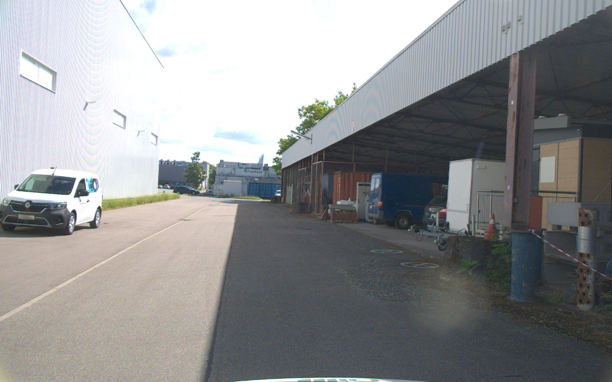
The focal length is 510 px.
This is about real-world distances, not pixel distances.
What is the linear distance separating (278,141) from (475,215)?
61.8 metres

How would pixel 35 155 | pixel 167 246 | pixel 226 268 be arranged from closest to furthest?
pixel 226 268 < pixel 167 246 < pixel 35 155

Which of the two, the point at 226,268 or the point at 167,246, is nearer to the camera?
the point at 226,268

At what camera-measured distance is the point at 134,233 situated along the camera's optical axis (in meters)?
17.0

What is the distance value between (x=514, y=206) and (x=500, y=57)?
2.69 m

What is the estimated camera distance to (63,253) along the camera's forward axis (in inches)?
447

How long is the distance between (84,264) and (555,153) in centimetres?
1015

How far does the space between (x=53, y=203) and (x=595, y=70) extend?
15.8 meters

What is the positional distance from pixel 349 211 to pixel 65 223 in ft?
47.2

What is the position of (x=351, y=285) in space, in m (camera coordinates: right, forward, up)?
(0.66, 8.50, -1.53)

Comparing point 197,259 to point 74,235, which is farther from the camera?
point 74,235

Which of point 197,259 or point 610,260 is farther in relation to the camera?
point 197,259

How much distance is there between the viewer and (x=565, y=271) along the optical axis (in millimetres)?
8563

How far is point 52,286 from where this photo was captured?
8.13 metres

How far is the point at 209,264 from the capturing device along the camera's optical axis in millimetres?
10405

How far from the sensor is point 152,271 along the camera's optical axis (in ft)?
31.4

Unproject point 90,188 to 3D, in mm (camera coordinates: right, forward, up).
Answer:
(-7163, 16685, -24)

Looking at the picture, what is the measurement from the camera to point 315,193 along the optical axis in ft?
110

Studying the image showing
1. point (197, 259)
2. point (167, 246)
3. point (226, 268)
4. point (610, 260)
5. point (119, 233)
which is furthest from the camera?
point (119, 233)

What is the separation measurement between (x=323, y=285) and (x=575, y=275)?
12.3ft

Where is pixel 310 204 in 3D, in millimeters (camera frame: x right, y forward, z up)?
(-33, 35141, -1113)

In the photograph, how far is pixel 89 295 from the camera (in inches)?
290

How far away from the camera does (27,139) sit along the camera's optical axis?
2303cm
